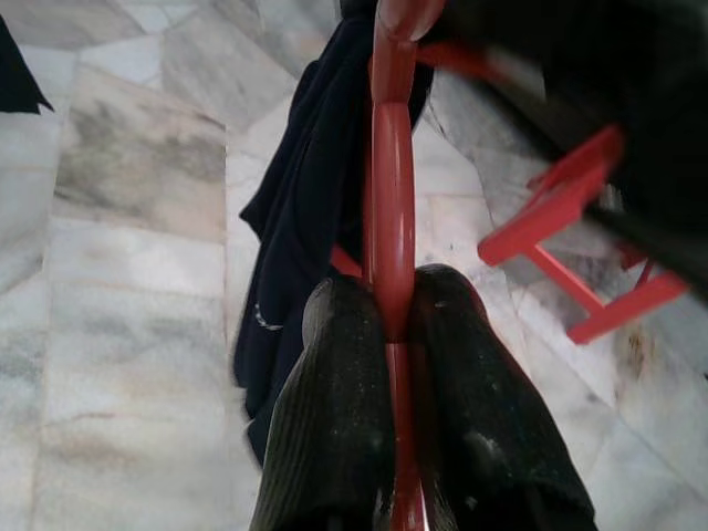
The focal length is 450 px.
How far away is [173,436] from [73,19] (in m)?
0.868

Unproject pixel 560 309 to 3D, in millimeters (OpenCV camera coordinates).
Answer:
(471, 97, 1037)

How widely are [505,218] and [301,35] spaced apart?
0.663 meters

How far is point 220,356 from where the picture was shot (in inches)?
30.37

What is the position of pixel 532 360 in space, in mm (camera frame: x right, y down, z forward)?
(378, 200, 965)

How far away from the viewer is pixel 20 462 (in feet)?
2.103

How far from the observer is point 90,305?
2.422 ft

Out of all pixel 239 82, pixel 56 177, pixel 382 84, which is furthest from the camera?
pixel 239 82

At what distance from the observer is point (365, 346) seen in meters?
0.066

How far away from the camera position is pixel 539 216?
0.875 m

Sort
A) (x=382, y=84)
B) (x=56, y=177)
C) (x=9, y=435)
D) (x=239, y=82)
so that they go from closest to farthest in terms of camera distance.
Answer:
1. (x=382, y=84)
2. (x=9, y=435)
3. (x=56, y=177)
4. (x=239, y=82)

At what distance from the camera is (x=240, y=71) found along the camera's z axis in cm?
99.5

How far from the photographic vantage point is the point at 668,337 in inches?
43.70

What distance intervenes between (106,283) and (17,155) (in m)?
0.296

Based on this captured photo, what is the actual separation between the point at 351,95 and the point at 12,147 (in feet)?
3.039

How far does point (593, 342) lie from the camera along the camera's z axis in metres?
1.035

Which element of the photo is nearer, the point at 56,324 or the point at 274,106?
the point at 56,324

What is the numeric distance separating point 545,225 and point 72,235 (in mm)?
864

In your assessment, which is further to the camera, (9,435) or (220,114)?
(220,114)

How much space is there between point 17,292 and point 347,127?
796 mm

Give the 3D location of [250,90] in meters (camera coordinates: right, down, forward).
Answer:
(-0.236, -0.391, 0.985)

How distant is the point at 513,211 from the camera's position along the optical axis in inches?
42.78

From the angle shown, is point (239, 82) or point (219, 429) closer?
point (219, 429)
